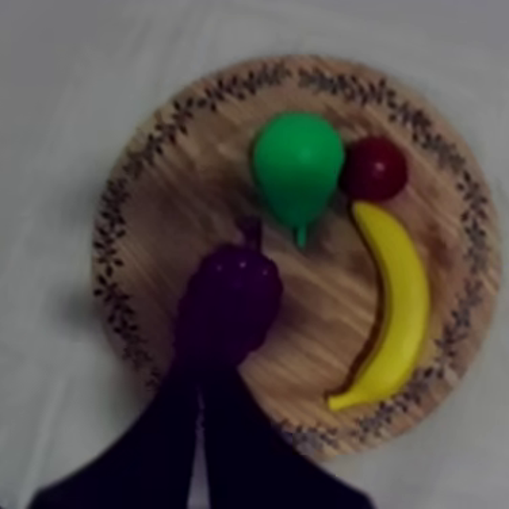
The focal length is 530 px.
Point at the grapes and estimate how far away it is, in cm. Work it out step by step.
Pixel: (226, 301)
Endpoints: (188, 281), (273, 324)
Span in pixels = √((273 - 188)² + (324 - 281)²) = 95 px
Real span ≈ 6.3 cm
Distance from the camera = focal length × real span / span in pixels = 530 × 6.3 / 95 = 35.1 cm
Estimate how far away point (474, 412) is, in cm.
35.2
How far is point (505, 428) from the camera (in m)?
0.347
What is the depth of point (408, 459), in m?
0.356
